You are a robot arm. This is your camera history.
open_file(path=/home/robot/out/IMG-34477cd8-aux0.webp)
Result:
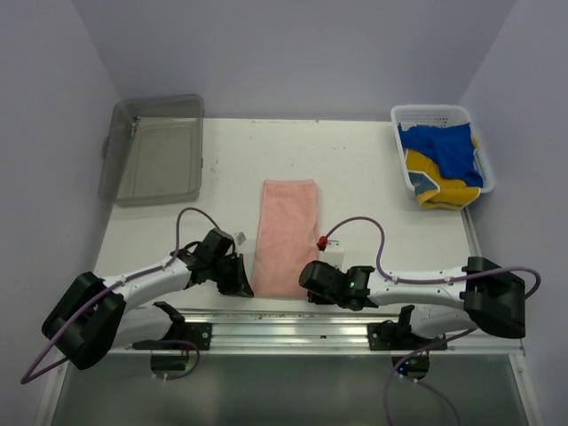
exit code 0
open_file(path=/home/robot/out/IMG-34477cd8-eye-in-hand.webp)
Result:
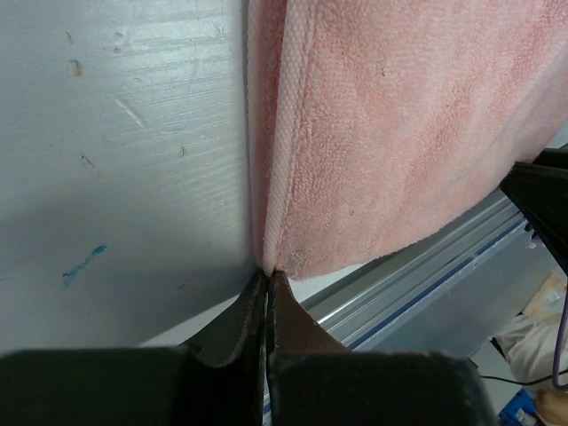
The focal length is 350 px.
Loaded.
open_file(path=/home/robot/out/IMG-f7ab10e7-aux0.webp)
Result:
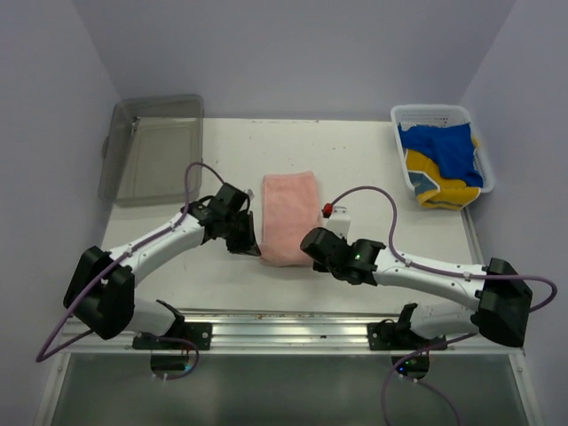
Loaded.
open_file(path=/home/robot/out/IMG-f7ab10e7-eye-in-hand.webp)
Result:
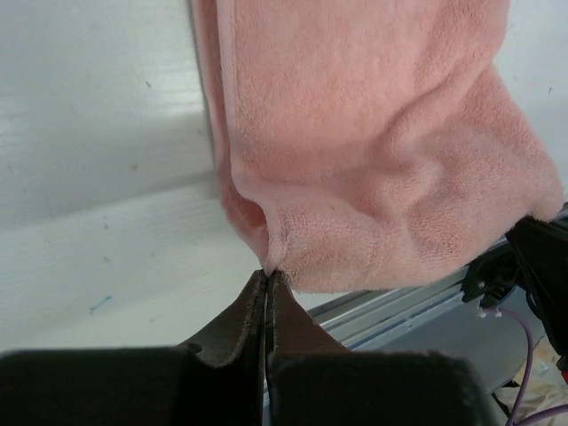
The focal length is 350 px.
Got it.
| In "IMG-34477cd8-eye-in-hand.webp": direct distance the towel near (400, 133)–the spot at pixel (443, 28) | 1.4 in |
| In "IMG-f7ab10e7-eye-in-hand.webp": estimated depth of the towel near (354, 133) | 8.2 in |
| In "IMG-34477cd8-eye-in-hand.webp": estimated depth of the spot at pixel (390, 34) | 3.9 in |
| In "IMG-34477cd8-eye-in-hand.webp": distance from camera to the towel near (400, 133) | 5.1 in |
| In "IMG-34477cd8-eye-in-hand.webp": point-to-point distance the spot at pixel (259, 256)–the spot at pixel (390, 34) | 3.5 in |
